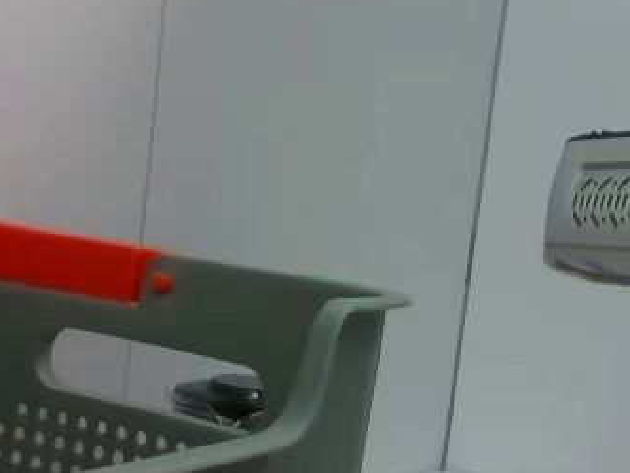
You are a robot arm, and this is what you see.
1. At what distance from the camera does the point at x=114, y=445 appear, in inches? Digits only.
18.1
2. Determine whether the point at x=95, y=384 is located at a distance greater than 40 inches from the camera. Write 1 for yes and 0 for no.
0
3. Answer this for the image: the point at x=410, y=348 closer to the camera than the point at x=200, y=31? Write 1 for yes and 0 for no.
0
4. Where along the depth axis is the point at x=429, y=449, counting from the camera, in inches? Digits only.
36.8
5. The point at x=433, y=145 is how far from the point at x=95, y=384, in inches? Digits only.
14.0
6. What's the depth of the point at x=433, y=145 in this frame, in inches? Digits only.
34.5
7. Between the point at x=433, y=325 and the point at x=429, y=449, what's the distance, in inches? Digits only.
4.1
